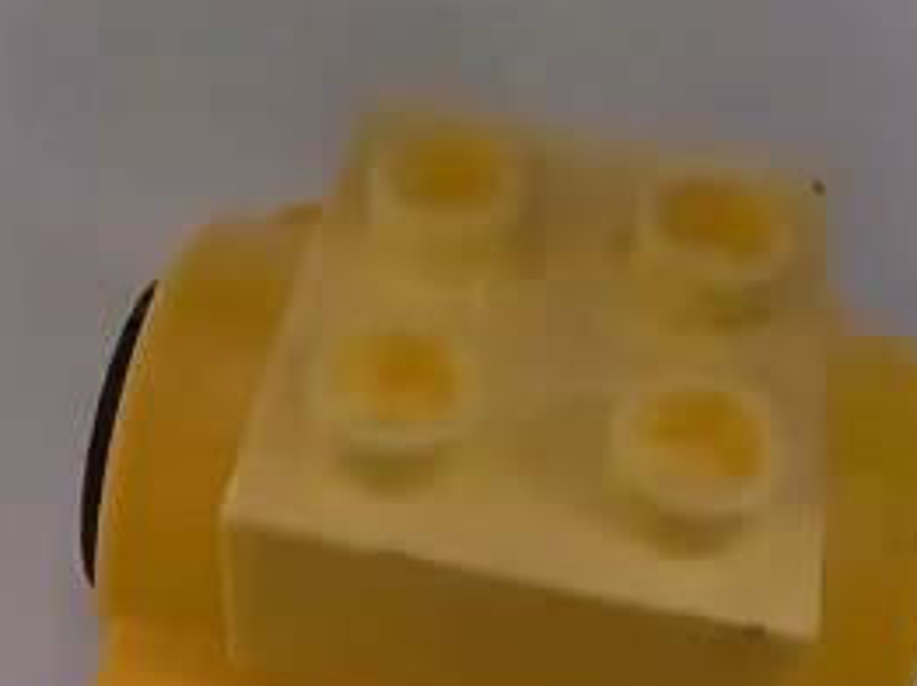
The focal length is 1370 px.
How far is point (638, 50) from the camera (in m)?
0.153
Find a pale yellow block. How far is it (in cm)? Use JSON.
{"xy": [533, 449], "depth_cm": 7.4}
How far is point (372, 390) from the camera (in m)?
0.074
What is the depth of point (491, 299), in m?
0.080
